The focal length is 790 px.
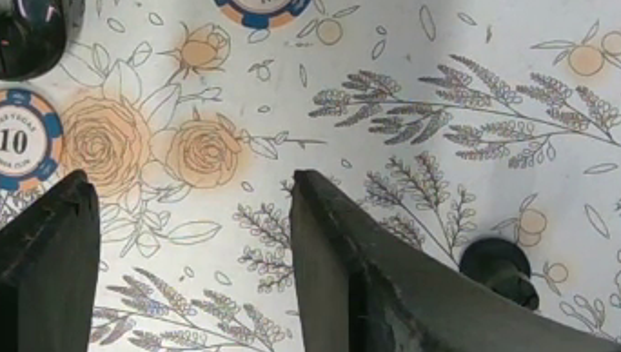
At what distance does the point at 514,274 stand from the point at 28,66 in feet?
0.609

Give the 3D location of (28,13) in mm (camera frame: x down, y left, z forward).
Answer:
(-57, 99, 261)

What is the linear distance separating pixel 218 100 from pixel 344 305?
0.205 m

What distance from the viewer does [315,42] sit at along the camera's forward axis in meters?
0.288

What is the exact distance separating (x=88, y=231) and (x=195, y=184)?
0.551ft

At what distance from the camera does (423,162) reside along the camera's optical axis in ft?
0.967

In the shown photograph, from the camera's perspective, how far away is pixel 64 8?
263mm

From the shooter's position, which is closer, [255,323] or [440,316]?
[440,316]

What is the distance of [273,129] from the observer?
0.294 m

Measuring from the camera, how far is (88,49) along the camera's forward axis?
291 millimetres

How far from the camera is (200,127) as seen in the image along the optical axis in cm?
29.5

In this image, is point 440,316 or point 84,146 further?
point 84,146

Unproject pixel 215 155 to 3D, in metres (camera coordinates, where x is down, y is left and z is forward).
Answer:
(-0.008, 0.037, 0.296)

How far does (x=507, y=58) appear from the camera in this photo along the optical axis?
0.944 feet

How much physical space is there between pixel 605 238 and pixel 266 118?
127mm

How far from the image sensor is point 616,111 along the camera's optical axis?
290 mm

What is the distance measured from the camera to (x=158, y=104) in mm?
294

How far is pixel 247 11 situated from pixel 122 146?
7.0cm

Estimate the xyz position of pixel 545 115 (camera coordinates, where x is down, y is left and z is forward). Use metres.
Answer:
(-0.022, -0.081, 0.291)

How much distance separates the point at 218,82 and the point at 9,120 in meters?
0.084
